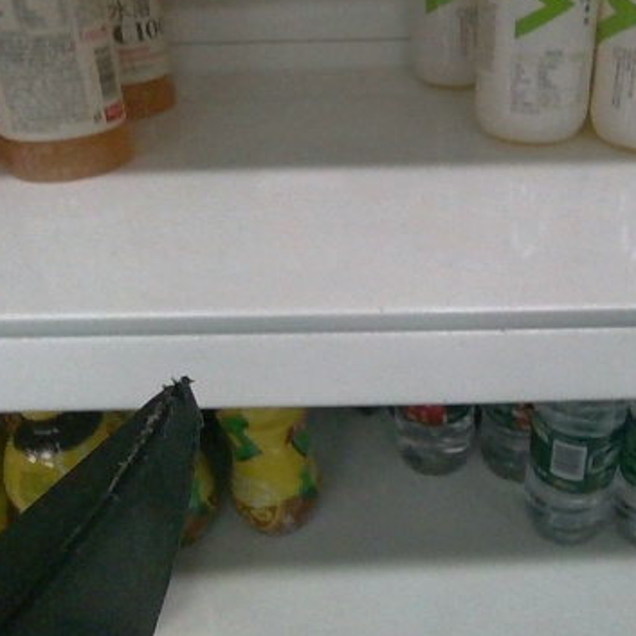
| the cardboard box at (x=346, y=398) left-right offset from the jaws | cardboard box not found |
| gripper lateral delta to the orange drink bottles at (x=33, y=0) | left 18.8 cm |
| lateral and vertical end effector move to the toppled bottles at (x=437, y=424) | not in view |
